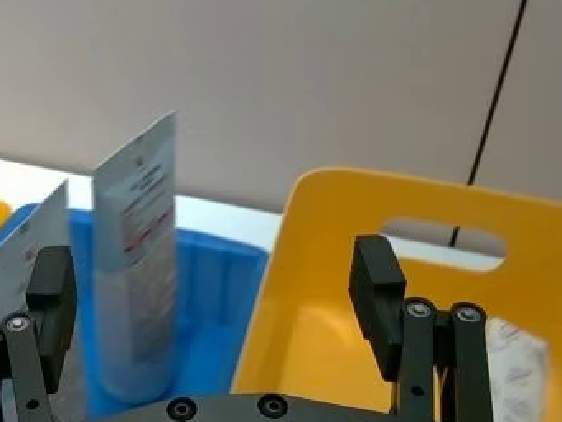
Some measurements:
Looking at the spot at (284, 300) and the spot at (365, 112), the one further back is the spot at (365, 112).
Looking at the spot at (231, 211) and the spot at (541, 276), the one further back is the spot at (231, 211).
The distance between the lens and the spot at (430, 23) is 48 centimetres.
The estimated depth of the spot at (74, 200) from the camera is 55 centimetres.
The camera is separated from the spot at (500, 134) by 53 centimetres.
As the crow flies, the spot at (74, 200) to the spot at (541, 276) is 37 centimetres.
